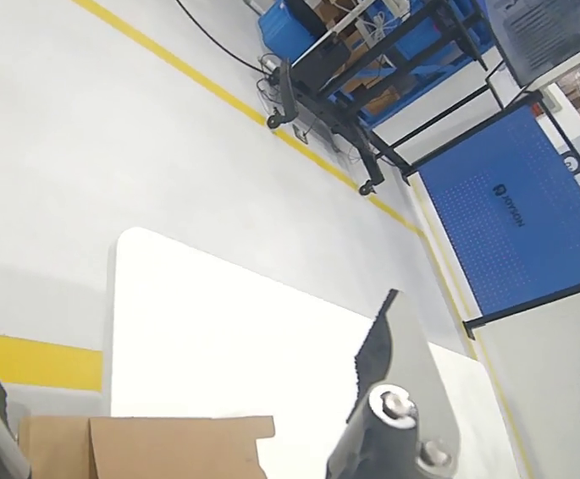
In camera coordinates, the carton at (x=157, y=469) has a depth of 0.254m.
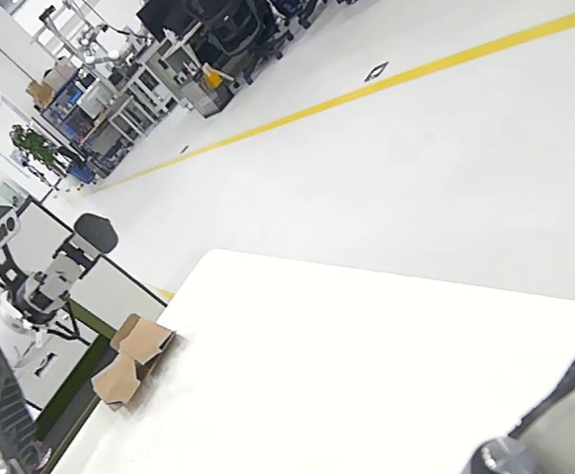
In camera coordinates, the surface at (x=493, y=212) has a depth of 1.387m.
